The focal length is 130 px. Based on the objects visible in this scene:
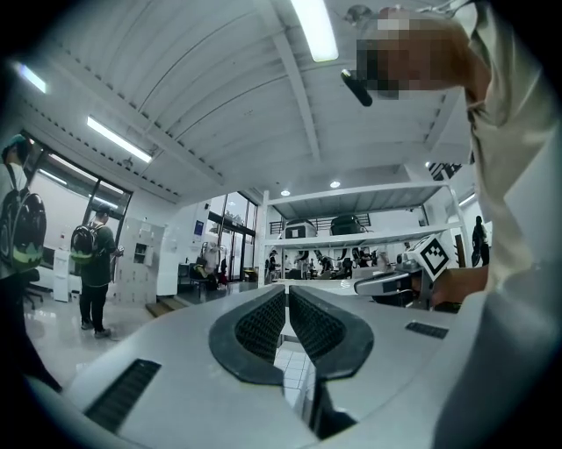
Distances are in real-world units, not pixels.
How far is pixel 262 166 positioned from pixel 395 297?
2507 mm

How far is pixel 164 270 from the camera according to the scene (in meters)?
2.33

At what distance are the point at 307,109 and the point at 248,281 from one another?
21.242ft

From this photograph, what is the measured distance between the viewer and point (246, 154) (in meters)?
2.02

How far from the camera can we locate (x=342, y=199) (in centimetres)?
129.6

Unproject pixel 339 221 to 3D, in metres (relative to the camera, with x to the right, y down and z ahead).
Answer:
(0.581, -0.015, 1.333)

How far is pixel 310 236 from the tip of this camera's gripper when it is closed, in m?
1.28

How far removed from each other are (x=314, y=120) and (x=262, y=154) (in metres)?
0.98

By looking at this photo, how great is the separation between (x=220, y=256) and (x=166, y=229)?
238.7cm

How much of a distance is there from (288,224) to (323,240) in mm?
514

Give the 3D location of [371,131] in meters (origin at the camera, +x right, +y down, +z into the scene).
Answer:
(1.248, -1.313, 1.453)

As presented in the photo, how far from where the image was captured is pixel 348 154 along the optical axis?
72.38 inches

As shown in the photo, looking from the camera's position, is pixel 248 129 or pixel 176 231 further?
pixel 176 231

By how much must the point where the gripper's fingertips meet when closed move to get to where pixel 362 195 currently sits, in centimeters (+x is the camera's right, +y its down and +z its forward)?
(77.6, -32.5, 109.6)

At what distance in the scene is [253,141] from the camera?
69.81 inches

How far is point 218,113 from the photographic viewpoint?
1277mm

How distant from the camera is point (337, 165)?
1.89 m

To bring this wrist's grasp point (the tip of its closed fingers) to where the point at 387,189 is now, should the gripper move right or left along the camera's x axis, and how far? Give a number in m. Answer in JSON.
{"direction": "right", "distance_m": 0.938}

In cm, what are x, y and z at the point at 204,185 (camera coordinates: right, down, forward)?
(-191.2, -89.8, 281.9)

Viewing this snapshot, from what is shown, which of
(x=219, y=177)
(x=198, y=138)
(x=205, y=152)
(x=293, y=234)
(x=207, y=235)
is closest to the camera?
(x=293, y=234)

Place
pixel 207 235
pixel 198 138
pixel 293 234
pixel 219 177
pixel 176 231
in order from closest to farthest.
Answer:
pixel 293 234, pixel 198 138, pixel 219 177, pixel 176 231, pixel 207 235

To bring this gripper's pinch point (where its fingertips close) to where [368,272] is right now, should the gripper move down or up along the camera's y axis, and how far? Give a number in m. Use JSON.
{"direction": "down", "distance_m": 0.649}

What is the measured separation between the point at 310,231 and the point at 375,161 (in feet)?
5.12

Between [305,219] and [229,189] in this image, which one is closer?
[305,219]

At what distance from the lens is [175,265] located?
261.4cm

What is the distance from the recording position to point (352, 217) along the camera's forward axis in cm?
128.2

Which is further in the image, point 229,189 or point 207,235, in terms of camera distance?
point 207,235
